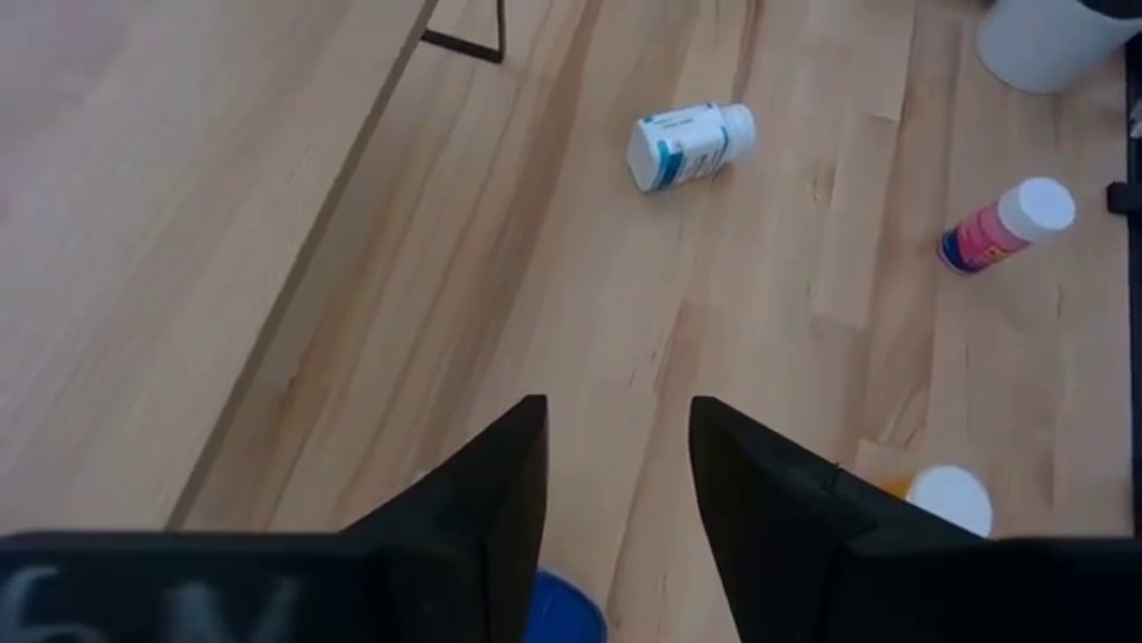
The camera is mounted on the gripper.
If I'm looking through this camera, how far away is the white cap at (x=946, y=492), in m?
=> About 0.315m
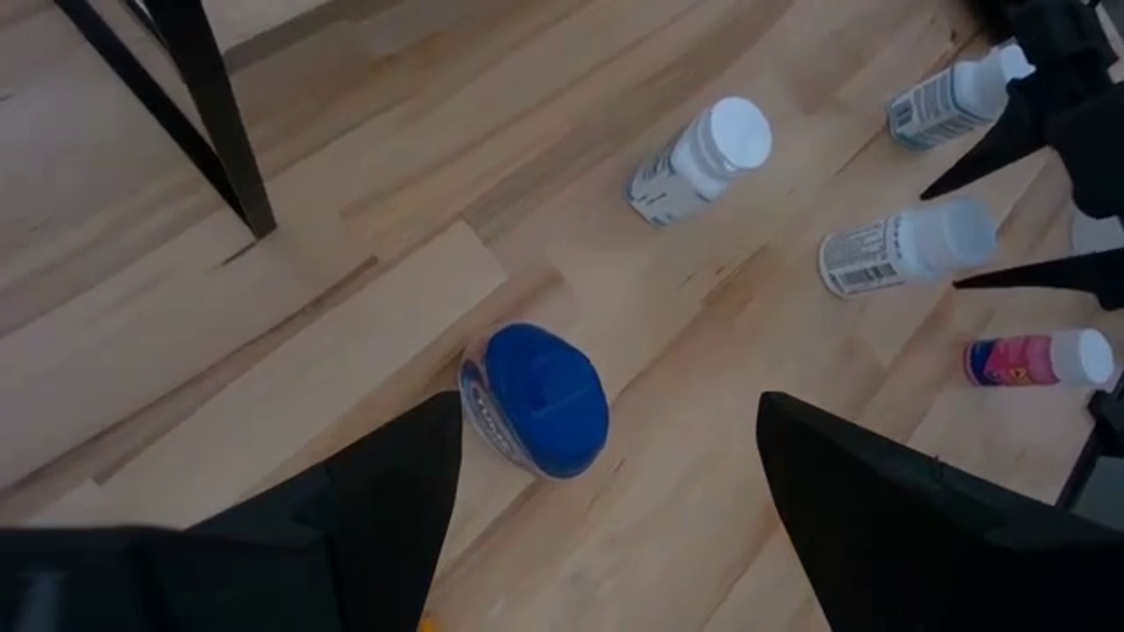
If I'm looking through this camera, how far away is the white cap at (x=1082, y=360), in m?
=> About 0.382m
